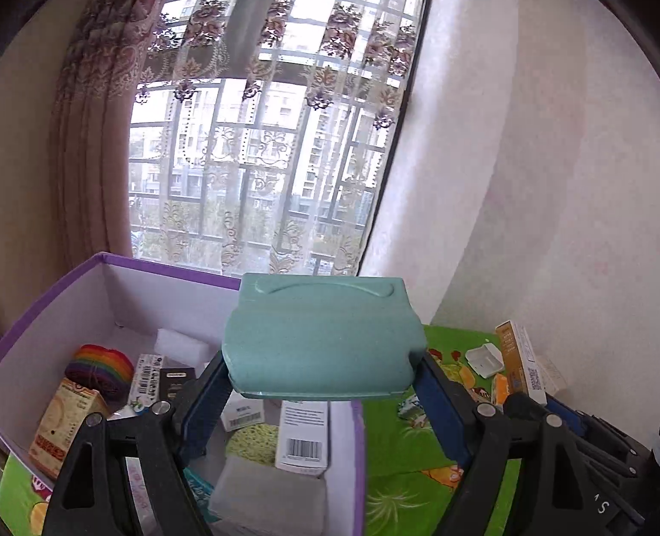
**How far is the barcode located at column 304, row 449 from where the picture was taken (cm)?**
16.8 centimeters.

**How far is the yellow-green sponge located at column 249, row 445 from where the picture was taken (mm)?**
191 millimeters.

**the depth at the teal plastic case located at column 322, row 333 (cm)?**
9.7 centimeters.

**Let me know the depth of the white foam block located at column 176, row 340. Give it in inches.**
10.5 inches.

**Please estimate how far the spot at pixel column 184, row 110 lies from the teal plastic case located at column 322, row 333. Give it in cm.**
75.1 centimeters.

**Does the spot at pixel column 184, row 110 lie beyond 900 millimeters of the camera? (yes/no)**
No.

